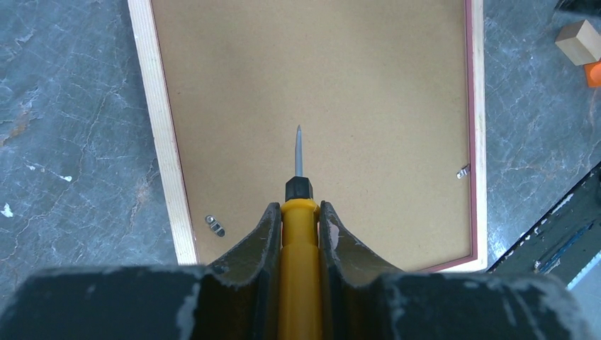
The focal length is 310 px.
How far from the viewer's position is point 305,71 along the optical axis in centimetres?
28.3

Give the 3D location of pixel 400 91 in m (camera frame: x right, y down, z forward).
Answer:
(0.097, -0.081, 0.314)

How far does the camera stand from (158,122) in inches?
9.85

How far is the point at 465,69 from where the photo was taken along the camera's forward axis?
33.9cm

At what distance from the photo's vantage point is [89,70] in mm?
241

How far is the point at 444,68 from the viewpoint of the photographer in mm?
328

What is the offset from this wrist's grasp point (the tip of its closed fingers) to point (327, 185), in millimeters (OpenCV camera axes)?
(24, -5, 154)

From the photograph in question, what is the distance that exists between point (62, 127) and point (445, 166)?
0.367 metres

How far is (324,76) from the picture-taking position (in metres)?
0.289

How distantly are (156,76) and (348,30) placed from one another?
0.176 m

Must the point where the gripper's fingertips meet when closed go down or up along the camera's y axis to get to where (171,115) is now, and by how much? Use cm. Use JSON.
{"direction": "up", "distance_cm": 6.5}

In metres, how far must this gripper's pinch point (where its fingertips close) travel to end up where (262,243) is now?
0.057

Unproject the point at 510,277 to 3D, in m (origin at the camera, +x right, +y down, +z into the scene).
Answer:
(0.023, 0.012, 0.034)

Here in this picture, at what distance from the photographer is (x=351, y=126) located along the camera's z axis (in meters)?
0.303

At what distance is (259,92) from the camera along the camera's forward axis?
0.897ft

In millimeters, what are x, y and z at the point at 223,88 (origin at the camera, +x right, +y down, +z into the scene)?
(-71, -71, 264)

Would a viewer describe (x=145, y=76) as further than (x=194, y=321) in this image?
Yes

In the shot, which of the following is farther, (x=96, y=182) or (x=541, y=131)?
(x=541, y=131)

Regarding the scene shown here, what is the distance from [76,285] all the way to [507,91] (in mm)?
442

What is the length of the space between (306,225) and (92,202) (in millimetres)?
226

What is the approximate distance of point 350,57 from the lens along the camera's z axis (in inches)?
11.56

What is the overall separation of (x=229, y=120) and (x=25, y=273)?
205 mm

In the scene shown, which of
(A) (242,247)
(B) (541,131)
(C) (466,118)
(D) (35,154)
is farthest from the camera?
(B) (541,131)

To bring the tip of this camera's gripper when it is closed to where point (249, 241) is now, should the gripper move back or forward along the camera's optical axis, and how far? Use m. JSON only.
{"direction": "back", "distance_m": 0.055}

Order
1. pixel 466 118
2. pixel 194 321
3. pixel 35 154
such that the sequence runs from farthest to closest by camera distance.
1. pixel 466 118
2. pixel 35 154
3. pixel 194 321

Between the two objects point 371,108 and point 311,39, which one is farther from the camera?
point 371,108

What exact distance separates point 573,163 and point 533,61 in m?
0.158
